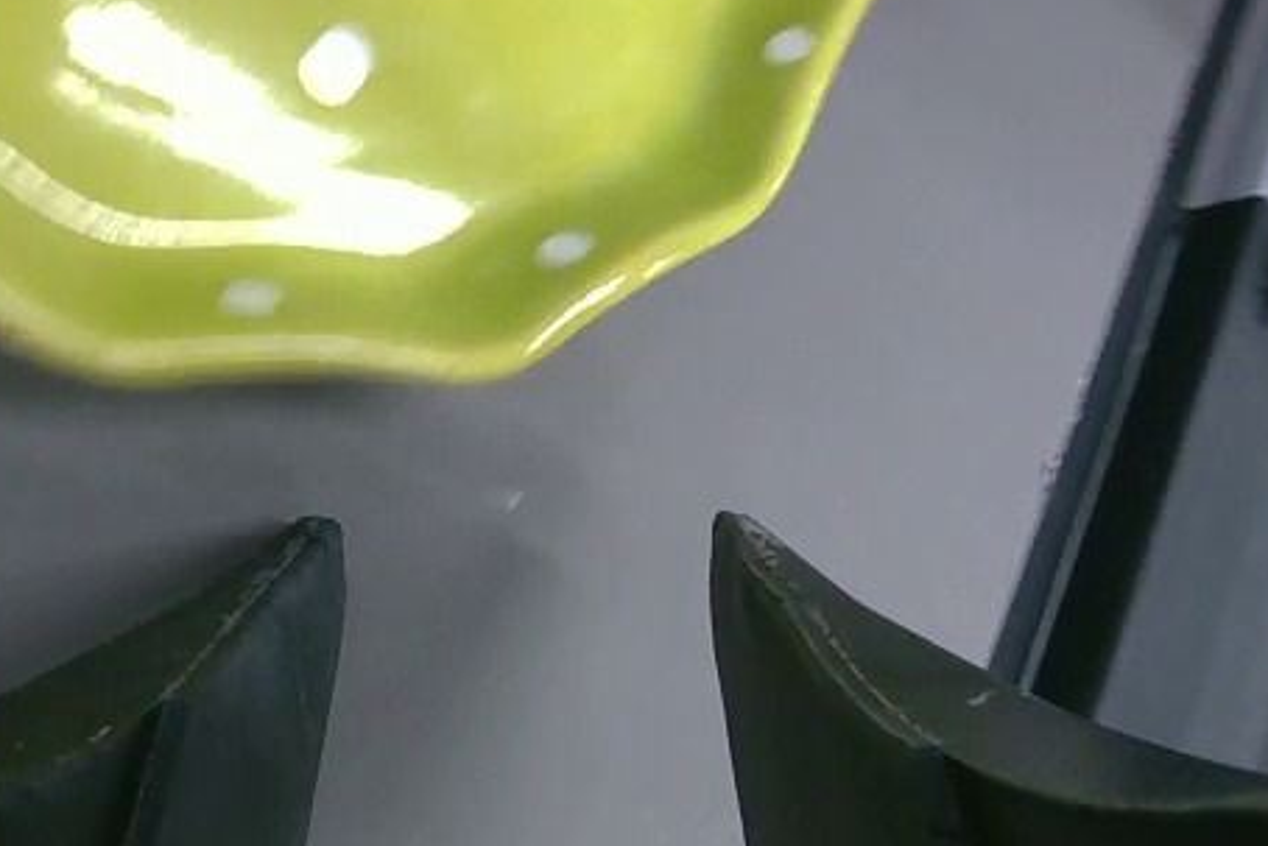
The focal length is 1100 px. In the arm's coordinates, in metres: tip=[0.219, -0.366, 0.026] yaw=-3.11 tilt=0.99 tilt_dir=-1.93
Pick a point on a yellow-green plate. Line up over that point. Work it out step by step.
Yellow-green plate: at (247, 40)
Spot straight below the gripper: (470, 534)
Offset right in the picture ≈ -0.034 m
Offset up in the picture ≈ 0.067 m
Picture right, in the arm's axes = (cos(yaw), sin(yaw)) = (cos(-3.11), sin(-3.11)) = (-1.000, -0.032)
Picture up, in the arm's axes = (-sin(yaw), cos(yaw)) = (0.032, -1.000)
Move = offset right × picture right + offset up × picture up = -0.034 × (-1.000, -0.032) + 0.067 × (0.032, -1.000) = (0.036, -0.066) m
Target = tip + move = (0.219, -0.366) + (0.036, -0.066) = (0.255, -0.432) m
Length of the move = √(0.036² + (-0.066)²) = 0.075 m
Already lined up (within 0.02 m)? 0.075 ≥ 0.02, so no
